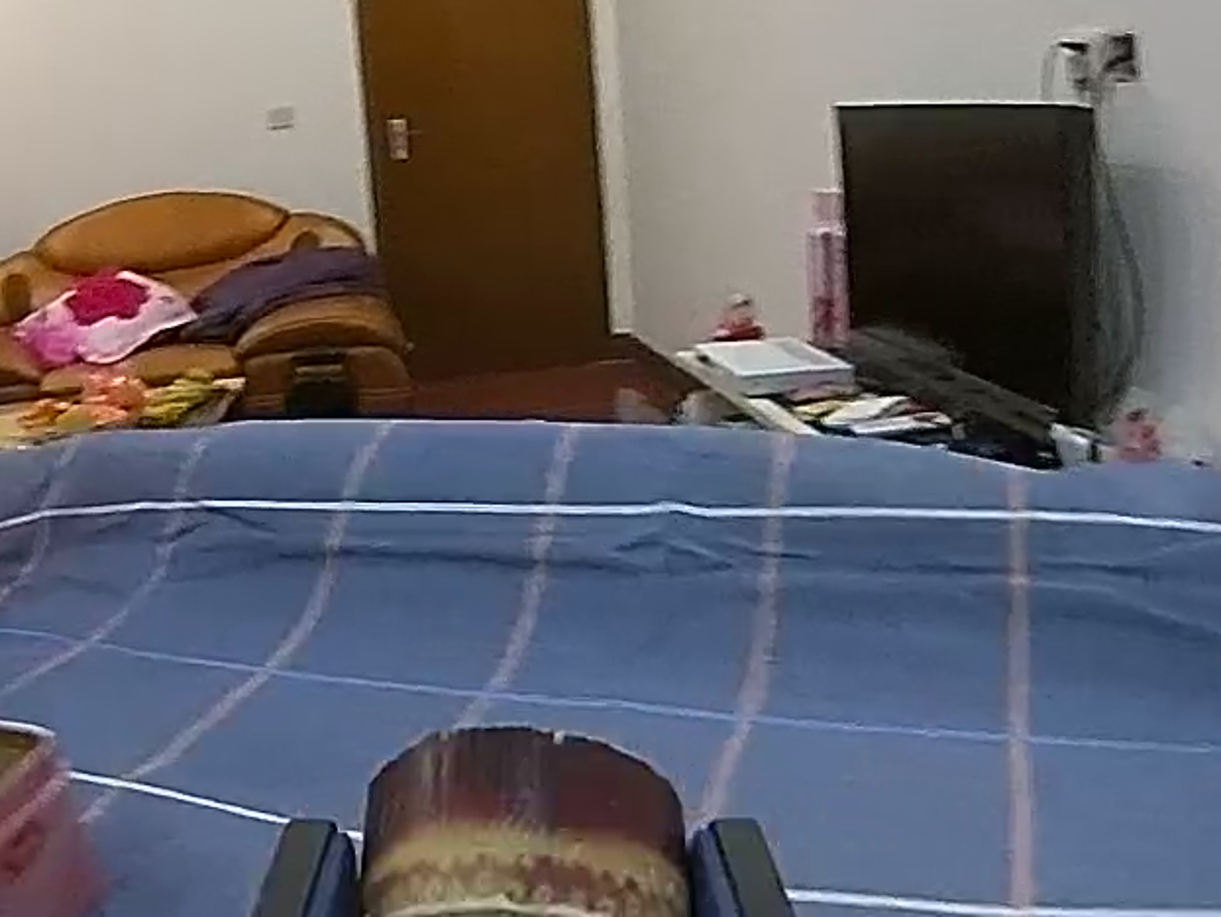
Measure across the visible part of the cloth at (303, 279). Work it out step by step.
True size ≈ 60.2 cm
Endpoints: (190, 316), (372, 258)
Size in pixels = √((372 - 190)² + (316 - 258)²) = 191 px
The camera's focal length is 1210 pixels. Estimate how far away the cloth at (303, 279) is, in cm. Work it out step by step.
Depth = focal length · true size / size in pixels = 1210 · 60.2 / 191 = 381.4 cm
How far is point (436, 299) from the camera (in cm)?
446.9
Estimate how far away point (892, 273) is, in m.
1.995
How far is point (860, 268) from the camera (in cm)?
211.7
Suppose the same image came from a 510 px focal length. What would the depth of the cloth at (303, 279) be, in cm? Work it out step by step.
Depth = focal length · true size / size in pixels = 510 · 60.2 / 191 = 160.7 cm
